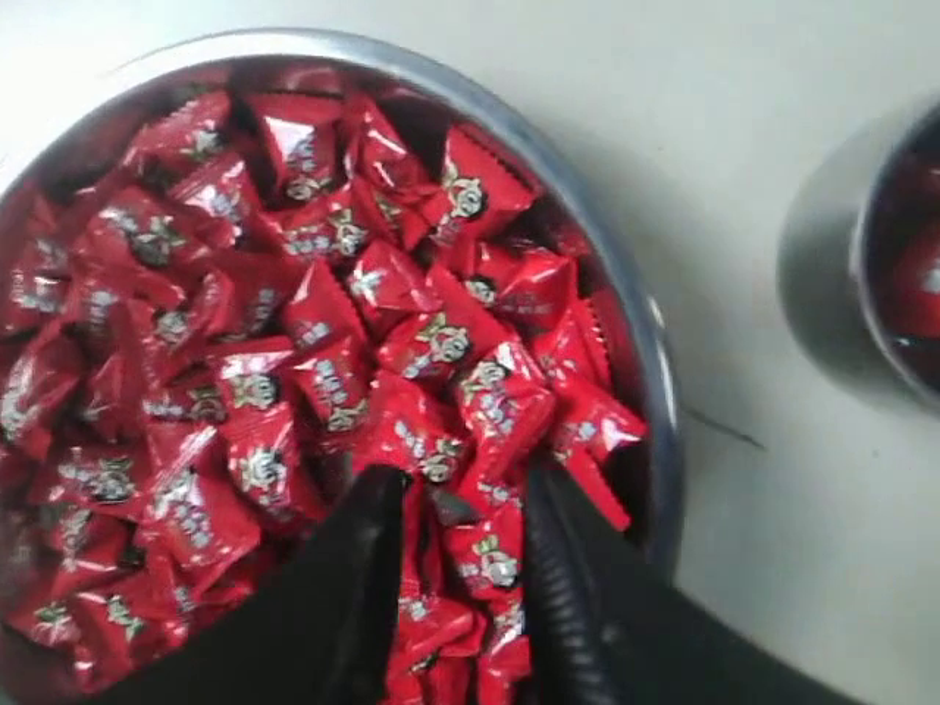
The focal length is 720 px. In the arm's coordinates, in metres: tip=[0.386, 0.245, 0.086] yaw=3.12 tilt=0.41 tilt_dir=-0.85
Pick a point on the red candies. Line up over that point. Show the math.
Red candies: at (294, 367)
Going straight down, the gripper lands at: (538, 426)
Error right in the picture ≈ -0.074 m
Error up in the picture ≈ 0.011 m
Picture right, in the arm's axes = (cos(yaw), sin(yaw)) = (cos(3.12), sin(3.12)) = (-1.000, 0.022)
Picture up, in the arm's axes = (-sin(yaw), cos(yaw)) = (-0.022, -1.000)
Move = error right × picture right + error up × picture up = -0.074 × (-1.000, 0.022) + 0.011 × (-0.022, -1.000) = (0.074, -0.013) m
Goal = tip + move = (0.386, 0.245) + (0.074, -0.013) = (0.460, 0.232) m
Length of the move = √(0.074² + (-0.013)²) = 0.075 m
Already lined up (within 0.02 m)? 0.075 ≥ 0.02, so no
